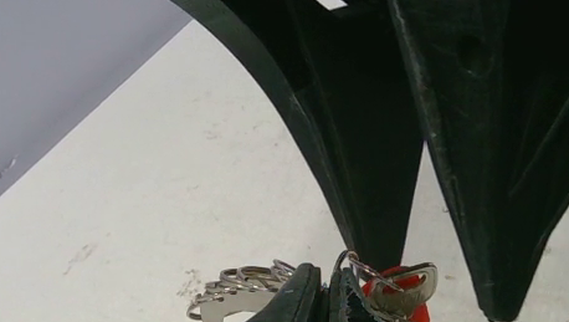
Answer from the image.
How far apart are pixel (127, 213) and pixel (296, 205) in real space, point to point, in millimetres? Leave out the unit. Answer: 183
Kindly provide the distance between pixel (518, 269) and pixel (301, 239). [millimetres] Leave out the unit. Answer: 289
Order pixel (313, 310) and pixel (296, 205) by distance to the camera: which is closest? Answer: pixel (313, 310)
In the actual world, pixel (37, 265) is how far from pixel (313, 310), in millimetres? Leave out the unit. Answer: 484
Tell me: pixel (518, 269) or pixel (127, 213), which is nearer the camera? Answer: pixel (518, 269)
